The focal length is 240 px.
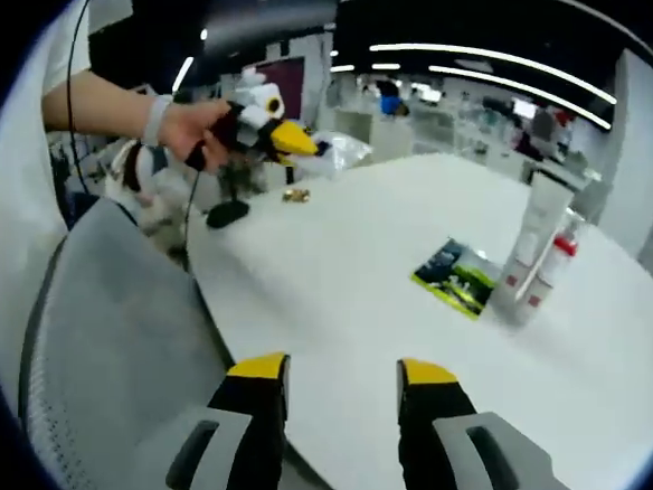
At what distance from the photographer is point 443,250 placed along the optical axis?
368mm

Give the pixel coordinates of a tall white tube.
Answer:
[542, 218]

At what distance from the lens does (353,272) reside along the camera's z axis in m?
0.337

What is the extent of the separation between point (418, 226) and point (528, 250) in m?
0.240

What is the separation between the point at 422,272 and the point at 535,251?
0.170 m

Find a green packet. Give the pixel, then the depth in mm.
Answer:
(456, 274), 318 mm

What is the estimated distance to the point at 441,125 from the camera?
1584 mm

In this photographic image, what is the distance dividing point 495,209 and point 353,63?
527.9 centimetres

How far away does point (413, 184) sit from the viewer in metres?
0.625

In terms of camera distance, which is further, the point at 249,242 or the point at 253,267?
the point at 249,242

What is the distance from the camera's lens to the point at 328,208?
497 millimetres

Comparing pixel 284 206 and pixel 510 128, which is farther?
pixel 510 128

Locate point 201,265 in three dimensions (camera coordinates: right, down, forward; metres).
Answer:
(-0.206, 0.033, 0.351)

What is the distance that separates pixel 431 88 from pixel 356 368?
552.6 cm

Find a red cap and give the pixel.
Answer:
(565, 245)

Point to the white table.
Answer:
(357,261)

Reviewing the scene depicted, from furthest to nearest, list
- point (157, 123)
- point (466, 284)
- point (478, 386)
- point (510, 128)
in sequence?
point (510, 128) → point (466, 284) → point (157, 123) → point (478, 386)

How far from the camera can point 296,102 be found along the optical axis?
0.615 meters

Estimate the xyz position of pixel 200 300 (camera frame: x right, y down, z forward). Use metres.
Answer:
(-0.189, 0.082, 0.313)

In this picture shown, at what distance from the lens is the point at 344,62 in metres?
4.022

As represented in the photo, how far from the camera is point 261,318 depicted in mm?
272
